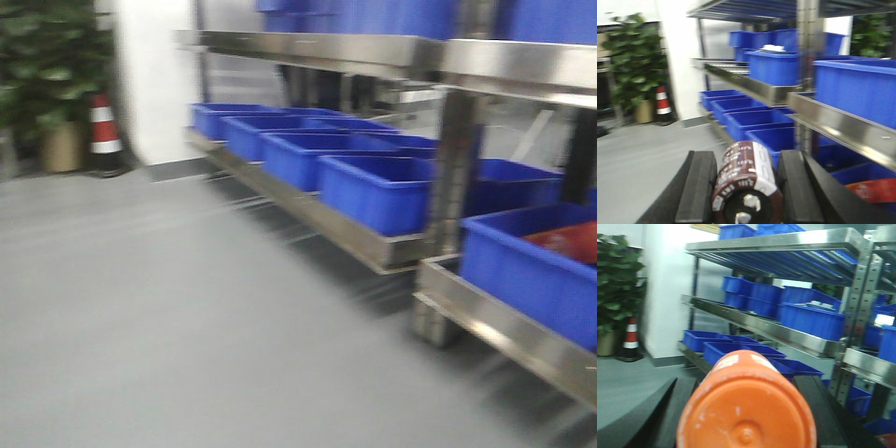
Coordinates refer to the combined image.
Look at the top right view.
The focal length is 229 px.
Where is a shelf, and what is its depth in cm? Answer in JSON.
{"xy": [840, 126], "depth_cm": 78.5}
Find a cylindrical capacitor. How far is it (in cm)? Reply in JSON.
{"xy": [746, 179], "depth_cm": 9.5}
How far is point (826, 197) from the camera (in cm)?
7.7
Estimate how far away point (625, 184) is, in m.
1.878
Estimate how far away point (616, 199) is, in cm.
171.3
